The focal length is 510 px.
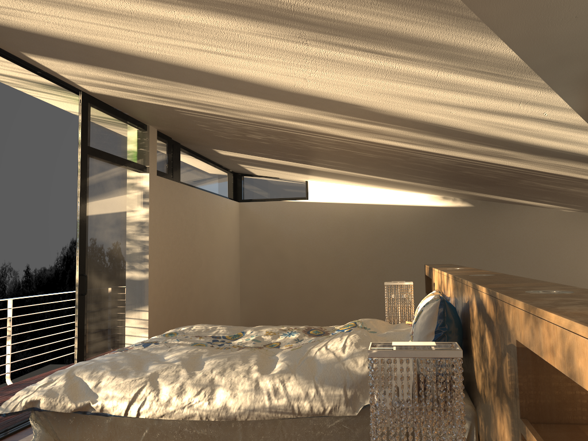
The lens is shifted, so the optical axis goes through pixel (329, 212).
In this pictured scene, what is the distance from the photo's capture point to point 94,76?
3.64 m

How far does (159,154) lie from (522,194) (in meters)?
4.45

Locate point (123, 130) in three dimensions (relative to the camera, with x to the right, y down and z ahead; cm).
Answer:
(-193, -77, 475)

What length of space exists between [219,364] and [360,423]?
72 cm

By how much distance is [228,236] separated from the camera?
7.54m

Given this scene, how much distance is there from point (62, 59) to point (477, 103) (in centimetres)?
269

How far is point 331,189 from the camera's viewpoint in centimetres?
792

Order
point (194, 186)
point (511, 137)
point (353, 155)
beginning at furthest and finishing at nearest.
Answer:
1. point (194, 186)
2. point (353, 155)
3. point (511, 137)

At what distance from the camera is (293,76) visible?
305cm

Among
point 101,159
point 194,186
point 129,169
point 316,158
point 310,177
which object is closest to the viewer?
point 101,159

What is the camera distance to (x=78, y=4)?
7.95ft

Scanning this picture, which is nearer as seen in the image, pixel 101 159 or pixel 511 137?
pixel 511 137

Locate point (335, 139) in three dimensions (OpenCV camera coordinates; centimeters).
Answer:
(6, -68, 469)

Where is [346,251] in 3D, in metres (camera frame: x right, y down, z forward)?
(0.26, 0.60, 7.81)

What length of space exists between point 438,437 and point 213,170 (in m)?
6.40

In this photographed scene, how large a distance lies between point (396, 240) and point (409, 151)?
3104mm

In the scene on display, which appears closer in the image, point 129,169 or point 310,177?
point 129,169

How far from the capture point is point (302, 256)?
25.9 ft

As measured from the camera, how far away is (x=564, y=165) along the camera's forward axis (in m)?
4.49

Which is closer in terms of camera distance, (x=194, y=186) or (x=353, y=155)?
(x=353, y=155)

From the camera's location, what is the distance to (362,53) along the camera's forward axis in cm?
256

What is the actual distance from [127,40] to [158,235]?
283cm

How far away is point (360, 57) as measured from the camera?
8.56 feet
